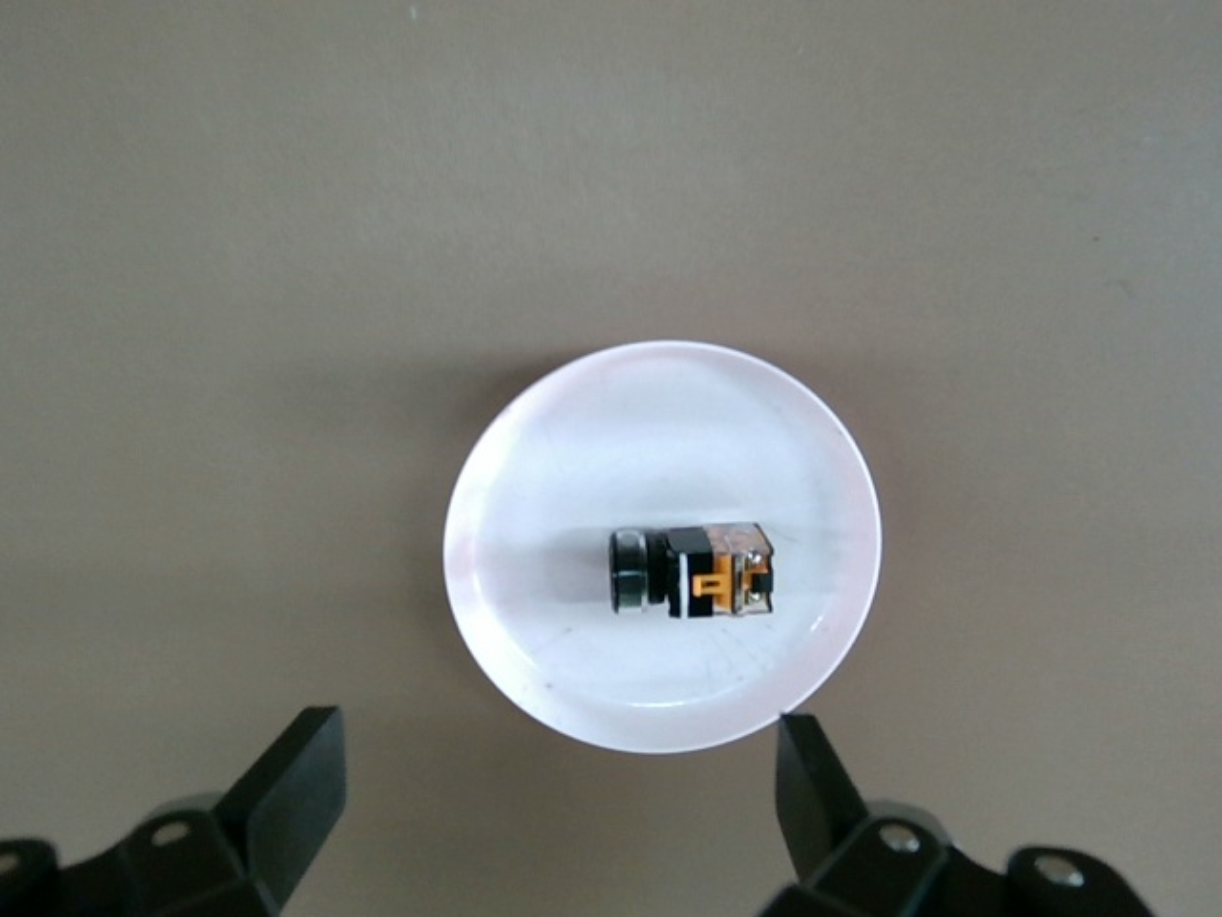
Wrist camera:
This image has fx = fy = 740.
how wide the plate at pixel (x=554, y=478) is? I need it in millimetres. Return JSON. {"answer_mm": 184}
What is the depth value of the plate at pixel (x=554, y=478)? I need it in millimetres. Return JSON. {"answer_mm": 318}
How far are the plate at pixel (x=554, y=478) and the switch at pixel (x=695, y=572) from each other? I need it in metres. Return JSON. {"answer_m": 0.07}
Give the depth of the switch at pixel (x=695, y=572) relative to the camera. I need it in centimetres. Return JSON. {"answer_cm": 29}
